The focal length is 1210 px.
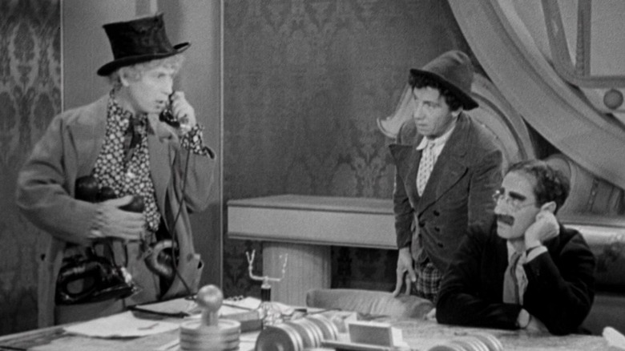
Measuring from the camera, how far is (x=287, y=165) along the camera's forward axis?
5.92 meters

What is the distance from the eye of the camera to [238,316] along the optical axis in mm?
3381

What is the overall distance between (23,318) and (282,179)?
1391 millimetres

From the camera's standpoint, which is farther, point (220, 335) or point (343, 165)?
point (343, 165)

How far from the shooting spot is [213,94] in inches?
238

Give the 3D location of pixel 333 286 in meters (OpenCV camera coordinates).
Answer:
(0.10, 0.53, 5.74)

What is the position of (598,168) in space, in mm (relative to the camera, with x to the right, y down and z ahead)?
(1163, -28, 4926)

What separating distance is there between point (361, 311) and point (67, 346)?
114 cm

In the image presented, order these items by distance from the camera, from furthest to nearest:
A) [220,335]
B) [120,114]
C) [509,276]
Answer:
[120,114], [509,276], [220,335]

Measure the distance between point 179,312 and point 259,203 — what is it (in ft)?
6.36

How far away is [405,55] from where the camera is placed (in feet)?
18.1

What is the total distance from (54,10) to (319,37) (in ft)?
4.13

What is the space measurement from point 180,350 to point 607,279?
152 centimetres

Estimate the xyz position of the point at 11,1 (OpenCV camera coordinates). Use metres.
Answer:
(-1.34, -0.78, 5.41)

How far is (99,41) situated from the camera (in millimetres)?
5797

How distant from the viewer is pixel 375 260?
5.65 m

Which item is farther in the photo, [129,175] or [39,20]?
[39,20]

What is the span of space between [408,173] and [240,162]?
1.75 m

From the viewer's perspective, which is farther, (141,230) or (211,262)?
(211,262)

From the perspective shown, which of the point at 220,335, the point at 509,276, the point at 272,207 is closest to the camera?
the point at 220,335

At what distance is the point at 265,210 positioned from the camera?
5445 mm

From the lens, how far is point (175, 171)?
4.26 metres

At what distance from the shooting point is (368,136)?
18.5ft
